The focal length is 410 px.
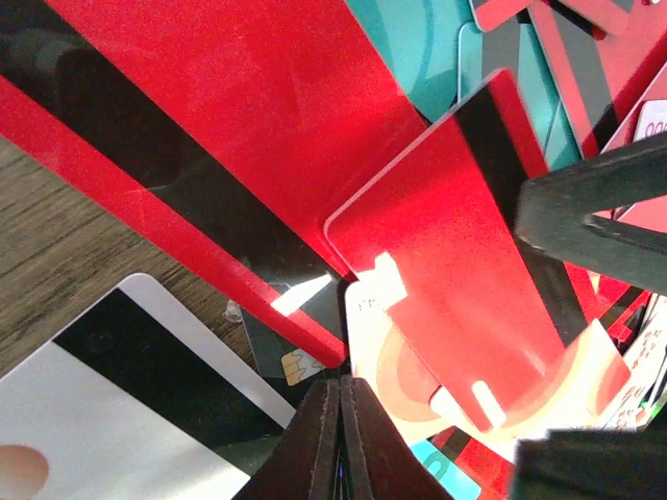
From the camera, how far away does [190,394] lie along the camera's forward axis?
0.078 meters

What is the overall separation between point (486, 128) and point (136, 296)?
0.077 metres

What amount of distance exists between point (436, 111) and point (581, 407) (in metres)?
0.133

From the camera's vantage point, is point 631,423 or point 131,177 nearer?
point 131,177

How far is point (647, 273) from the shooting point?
91mm

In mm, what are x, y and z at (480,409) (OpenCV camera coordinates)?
(42, 45, 118)

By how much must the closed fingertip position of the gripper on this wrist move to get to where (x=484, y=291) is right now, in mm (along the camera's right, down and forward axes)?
(36, -25, 7)

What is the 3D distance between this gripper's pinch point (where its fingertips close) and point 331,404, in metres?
0.019

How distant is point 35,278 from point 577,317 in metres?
0.135

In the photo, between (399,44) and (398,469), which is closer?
(398,469)

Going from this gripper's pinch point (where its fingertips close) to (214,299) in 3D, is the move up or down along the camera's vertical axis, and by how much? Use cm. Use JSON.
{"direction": "up", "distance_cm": 2.6}

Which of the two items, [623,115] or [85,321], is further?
[623,115]

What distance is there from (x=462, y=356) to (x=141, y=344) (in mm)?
76

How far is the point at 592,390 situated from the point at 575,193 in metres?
0.106

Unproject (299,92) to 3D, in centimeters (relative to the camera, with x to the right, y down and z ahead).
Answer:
(-0.7, -2.9, 7.2)

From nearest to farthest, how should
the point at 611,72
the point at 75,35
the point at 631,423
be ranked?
1. the point at 75,35
2. the point at 611,72
3. the point at 631,423

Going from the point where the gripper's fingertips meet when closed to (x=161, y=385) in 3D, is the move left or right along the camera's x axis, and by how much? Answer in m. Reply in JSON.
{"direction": "left", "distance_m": 0.033}

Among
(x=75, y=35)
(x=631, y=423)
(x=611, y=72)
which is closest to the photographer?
(x=75, y=35)

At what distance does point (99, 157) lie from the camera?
2.37 inches

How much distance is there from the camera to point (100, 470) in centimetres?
7.4

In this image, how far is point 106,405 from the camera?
0.233 ft

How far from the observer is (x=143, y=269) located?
6.8cm

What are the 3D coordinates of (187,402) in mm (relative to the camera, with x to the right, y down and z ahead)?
(-29, 29, 78)

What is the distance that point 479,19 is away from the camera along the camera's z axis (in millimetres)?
86

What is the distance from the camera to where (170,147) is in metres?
0.065

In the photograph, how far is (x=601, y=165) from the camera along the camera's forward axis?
8.1 cm

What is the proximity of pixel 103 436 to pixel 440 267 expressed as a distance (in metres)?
0.075
